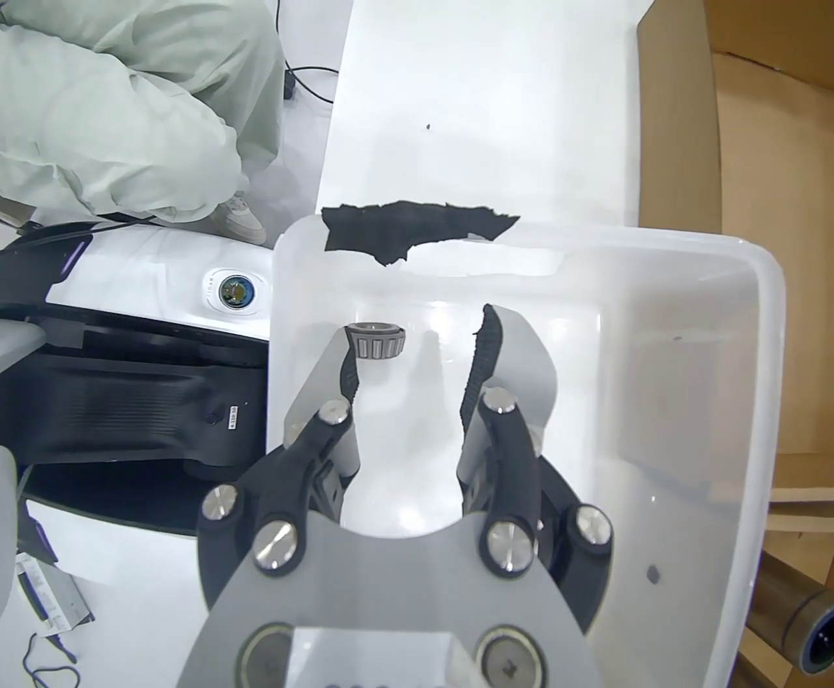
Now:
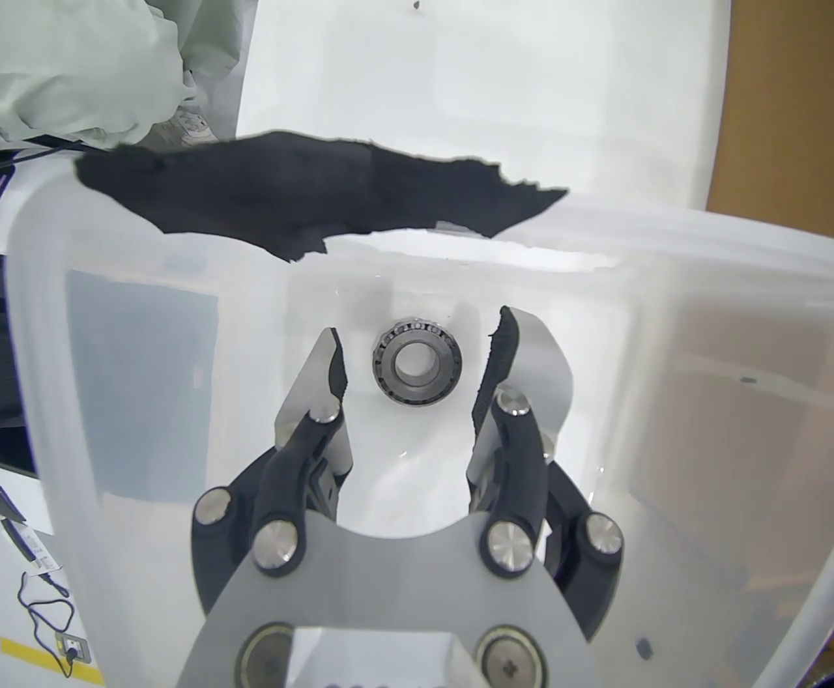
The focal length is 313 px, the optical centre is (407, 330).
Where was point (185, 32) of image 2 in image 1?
[238, 134]
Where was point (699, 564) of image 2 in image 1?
[671, 483]
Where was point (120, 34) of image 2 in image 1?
[198, 137]
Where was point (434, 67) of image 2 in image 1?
[443, 162]
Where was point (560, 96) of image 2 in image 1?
[526, 174]
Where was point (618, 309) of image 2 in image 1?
[585, 309]
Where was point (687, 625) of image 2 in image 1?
[675, 538]
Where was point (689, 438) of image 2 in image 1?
[646, 390]
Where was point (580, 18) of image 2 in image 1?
[535, 125]
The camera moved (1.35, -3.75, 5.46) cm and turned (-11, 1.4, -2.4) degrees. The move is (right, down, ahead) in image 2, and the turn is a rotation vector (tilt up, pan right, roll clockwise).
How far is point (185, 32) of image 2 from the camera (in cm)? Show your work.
In image 1: (238, 134)
Lens distortion: too large to triangulate
Depth ≈ 38.0 cm
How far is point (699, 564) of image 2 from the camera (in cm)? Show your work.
In image 1: (671, 483)
Lens distortion: too large to triangulate
Depth ≈ 10.5 cm
